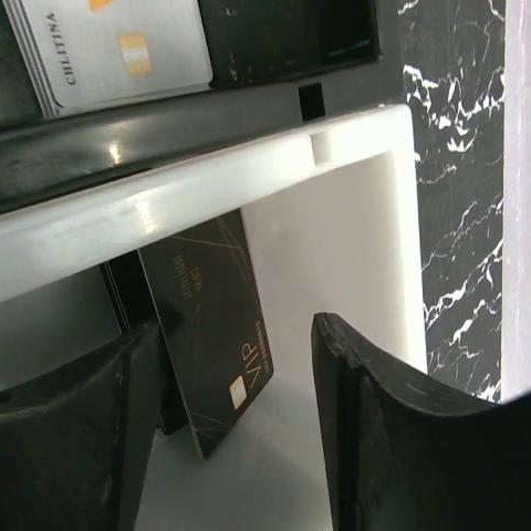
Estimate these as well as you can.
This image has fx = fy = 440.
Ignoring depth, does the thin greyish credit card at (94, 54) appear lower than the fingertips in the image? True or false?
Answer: False.
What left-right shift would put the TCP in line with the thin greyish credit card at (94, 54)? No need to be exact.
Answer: Left by 4 centimetres.
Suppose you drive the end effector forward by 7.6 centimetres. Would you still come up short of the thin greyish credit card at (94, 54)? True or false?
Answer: False.
